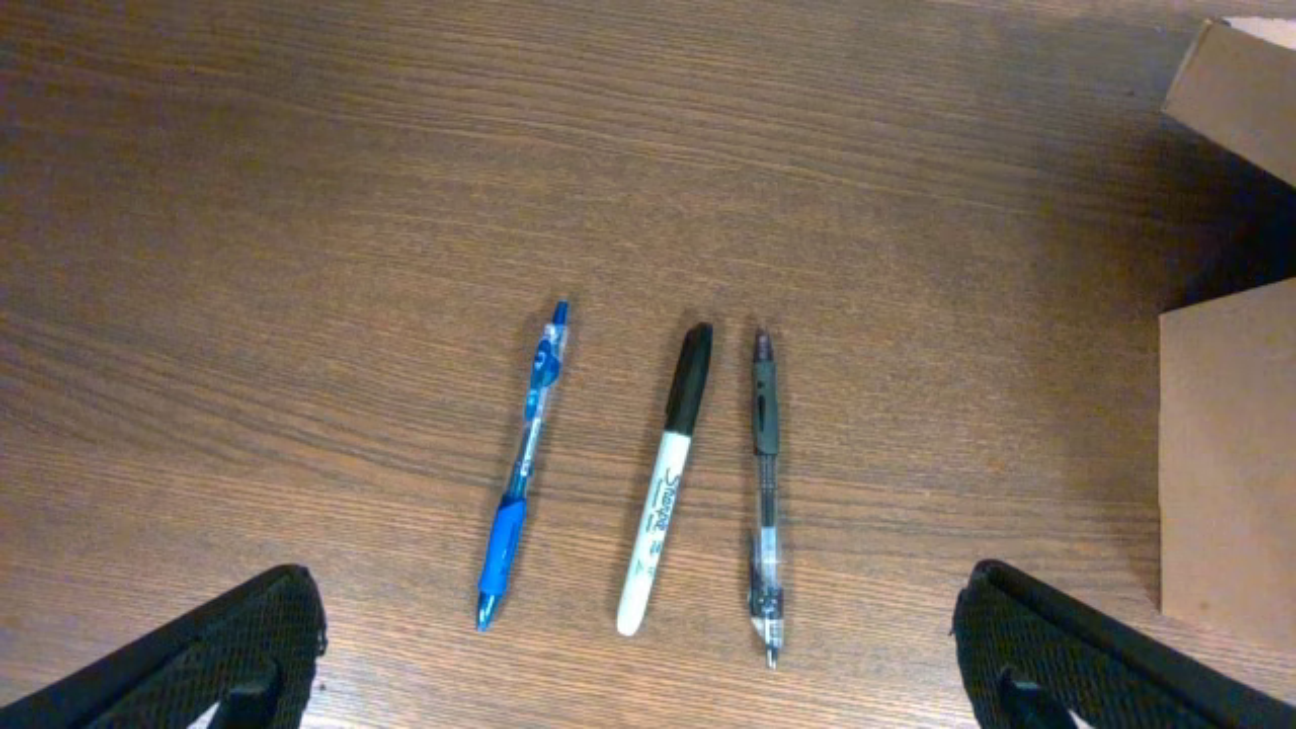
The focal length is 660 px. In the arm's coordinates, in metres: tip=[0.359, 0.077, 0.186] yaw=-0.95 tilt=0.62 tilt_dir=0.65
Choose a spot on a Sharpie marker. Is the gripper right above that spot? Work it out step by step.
Sharpie marker: at (695, 353)
Spot straight below the gripper: (653, 519)
Error right in the picture ≈ 0.018 m
Error up in the picture ≈ 0.072 m
Picture right, in the arm's axes = (cos(yaw), sin(yaw)) = (cos(-0.95), sin(-0.95)) = (0.582, -0.813)
Picture up, in the arm's axes = (-sin(yaw), cos(yaw)) = (0.813, 0.582)
Move = error right × picture right + error up × picture up = 0.018 × (0.582, -0.813) + 0.072 × (0.813, 0.582) = (0.069, 0.027) m
Target = tip + move = (0.359, 0.077) + (0.069, 0.027) = (0.428, 0.104) m
Length of the move = √(0.069² + 0.027²) = 0.074 m
Lined up (within 0.02 m)? 0.074 ≥ 0.02, so no
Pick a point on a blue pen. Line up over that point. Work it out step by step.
Blue pen: at (547, 365)
Spot straight below the gripper: (653, 519)
Error right in the picture ≈ -0.047 m
Error up in the picture ≈ 0.065 m
Picture right, in the arm's axes = (cos(yaw), sin(yaw)) = (cos(-0.95), sin(-0.95)) = (0.582, -0.813)
Picture up, in the arm's axes = (-sin(yaw), cos(yaw)) = (0.813, 0.582)
Move = error right × picture right + error up × picture up = -0.047 × (0.582, -0.813) + 0.065 × (0.813, 0.582) = (0.025, 0.076) m
Target = tip + move = (0.359, 0.077) + (0.025, 0.076) = (0.384, 0.153) m
Length of the move = √(0.025² + 0.076²) = 0.080 m
Lined up already (within 0.02 m)? 0.080 ≥ 0.02, so no
